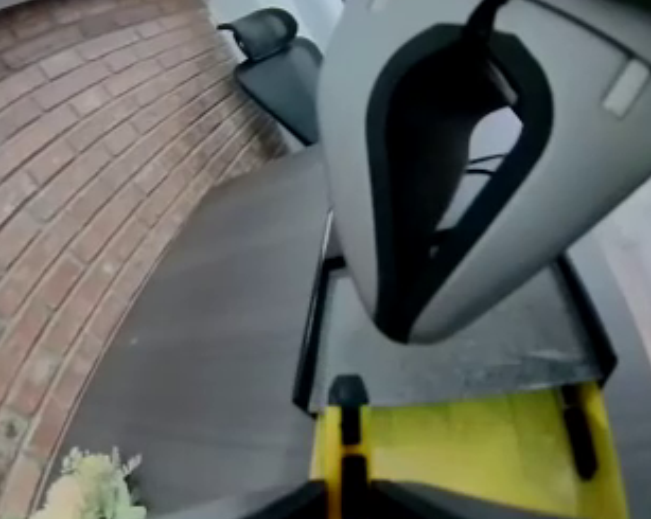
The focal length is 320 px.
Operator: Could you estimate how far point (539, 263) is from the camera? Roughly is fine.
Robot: 75 millimeters
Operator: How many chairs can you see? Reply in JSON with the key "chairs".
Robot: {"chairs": 1}
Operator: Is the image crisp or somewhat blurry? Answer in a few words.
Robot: Somewhat blurry and soft.
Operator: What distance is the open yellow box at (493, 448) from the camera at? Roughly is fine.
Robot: 193 millimeters
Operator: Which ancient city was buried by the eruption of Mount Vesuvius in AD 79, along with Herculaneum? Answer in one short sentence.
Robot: Pompeii was buried by that eruption.
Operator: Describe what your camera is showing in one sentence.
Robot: A large grey and black device looms over a grey tabletop with a yellow container with black latches, beside a brick-patterned surface, with pale flowers in a corner and a black chair in the background.
